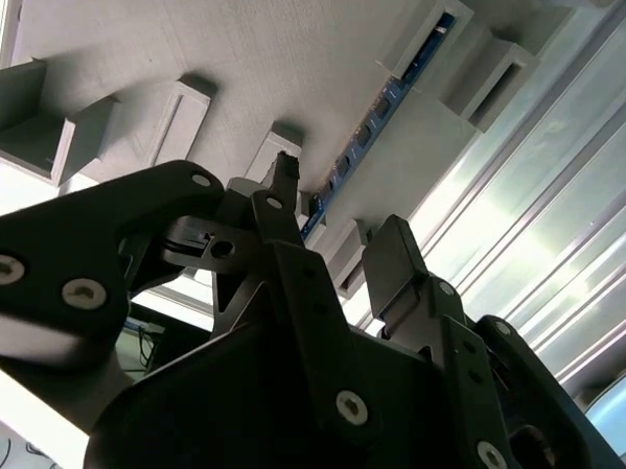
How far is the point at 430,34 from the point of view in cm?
16.5

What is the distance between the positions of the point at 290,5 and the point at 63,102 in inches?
4.65

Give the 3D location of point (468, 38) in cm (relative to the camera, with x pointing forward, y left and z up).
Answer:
(18.4, -7.0, 8.8)

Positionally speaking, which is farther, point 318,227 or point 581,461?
point 318,227

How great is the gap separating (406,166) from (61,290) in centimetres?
18.2

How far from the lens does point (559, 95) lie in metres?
0.204

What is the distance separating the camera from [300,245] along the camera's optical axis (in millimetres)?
104

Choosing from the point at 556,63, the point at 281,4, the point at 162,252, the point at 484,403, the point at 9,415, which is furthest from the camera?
the point at 556,63

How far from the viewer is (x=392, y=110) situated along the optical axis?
0.178 meters

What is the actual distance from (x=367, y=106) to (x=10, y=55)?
16.9cm

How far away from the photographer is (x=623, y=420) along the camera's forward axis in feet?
0.921

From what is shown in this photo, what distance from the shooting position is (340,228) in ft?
0.769

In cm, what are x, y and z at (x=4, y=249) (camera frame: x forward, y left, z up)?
(6.2, 4.8, -0.2)

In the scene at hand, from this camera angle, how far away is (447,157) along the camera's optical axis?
0.214 m

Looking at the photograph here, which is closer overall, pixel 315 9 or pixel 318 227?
pixel 315 9

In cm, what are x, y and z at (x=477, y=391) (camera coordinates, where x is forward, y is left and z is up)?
(8.2, -3.2, -3.1)

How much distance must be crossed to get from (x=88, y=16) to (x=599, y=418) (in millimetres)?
381

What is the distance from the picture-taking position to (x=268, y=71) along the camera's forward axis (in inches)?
7.47

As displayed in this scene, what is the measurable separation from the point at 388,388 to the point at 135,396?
0.149 feet

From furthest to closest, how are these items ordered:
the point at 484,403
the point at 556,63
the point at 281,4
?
1. the point at 556,63
2. the point at 281,4
3. the point at 484,403

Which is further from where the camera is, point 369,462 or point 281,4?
point 281,4

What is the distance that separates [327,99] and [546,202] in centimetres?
13.8

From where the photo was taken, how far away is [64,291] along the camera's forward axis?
0.061 metres
